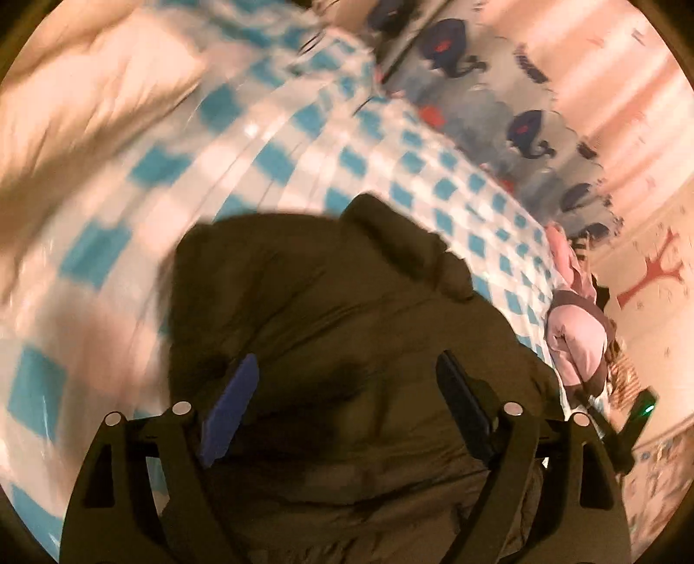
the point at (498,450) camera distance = 2.1 in.
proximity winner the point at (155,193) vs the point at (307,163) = The point at (155,193).
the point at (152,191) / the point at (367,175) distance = 13.5 in.
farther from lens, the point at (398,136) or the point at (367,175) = The point at (398,136).
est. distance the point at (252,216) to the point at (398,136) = 18.0 in.
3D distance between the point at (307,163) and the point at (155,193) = 8.6 in.
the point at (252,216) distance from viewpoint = 8.0 in.
